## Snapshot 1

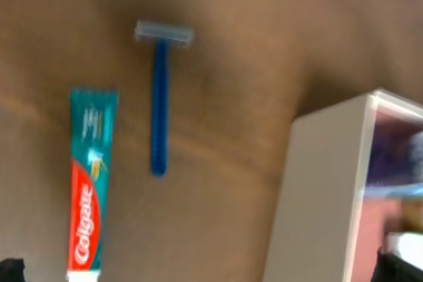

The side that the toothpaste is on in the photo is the left.
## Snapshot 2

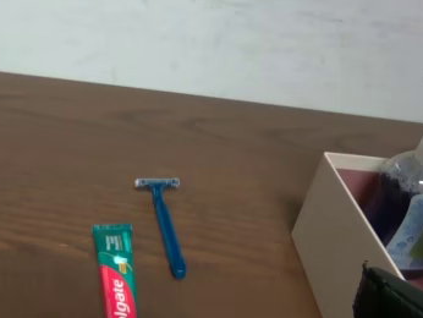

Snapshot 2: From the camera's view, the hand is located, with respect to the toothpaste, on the right.
